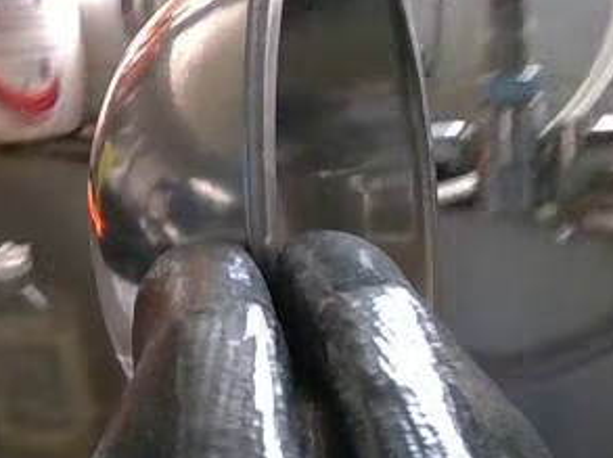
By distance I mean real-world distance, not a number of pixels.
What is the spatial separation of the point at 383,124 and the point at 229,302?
14.0cm

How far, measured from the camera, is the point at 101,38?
62.0 centimetres

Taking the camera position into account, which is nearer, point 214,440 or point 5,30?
point 214,440

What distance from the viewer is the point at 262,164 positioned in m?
0.110

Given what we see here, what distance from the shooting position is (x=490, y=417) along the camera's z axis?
0.065 metres

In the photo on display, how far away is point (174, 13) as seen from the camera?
130 millimetres

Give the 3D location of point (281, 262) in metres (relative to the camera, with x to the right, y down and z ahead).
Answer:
(-0.003, 0.004, 0.099)

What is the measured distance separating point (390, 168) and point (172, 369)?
0.493 feet

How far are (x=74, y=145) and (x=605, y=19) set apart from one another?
0.363 metres

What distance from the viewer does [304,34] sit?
0.622 feet

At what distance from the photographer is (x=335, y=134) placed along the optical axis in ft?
0.670

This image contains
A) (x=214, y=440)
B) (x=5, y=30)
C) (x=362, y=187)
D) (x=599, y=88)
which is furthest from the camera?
(x=5, y=30)

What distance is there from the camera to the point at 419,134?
0.693 feet

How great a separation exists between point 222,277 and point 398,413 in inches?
0.94

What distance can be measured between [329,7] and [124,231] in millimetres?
85

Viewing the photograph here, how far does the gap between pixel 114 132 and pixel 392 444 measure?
3.47 inches

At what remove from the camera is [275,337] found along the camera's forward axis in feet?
0.237

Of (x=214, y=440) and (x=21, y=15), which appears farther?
(x=21, y=15)

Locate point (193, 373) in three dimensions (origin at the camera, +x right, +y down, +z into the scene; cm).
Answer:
(-0.9, 1.1, 6.4)

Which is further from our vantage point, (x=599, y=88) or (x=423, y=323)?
(x=599, y=88)

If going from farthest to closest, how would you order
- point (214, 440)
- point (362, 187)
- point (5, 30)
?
point (5, 30), point (362, 187), point (214, 440)

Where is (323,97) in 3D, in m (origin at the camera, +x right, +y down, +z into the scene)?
(0.003, -0.031, 0.200)

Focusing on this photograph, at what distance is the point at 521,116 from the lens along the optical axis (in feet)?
1.026
